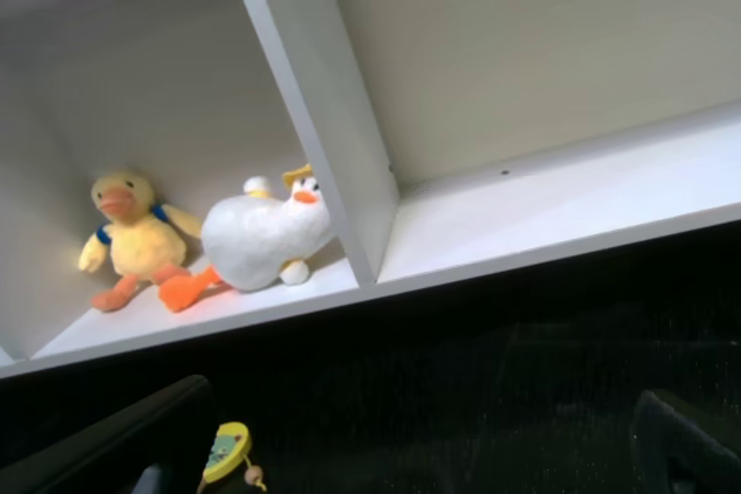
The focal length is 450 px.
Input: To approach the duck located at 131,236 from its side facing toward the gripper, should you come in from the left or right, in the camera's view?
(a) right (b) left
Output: (a)
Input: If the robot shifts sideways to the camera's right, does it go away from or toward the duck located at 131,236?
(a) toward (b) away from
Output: (b)
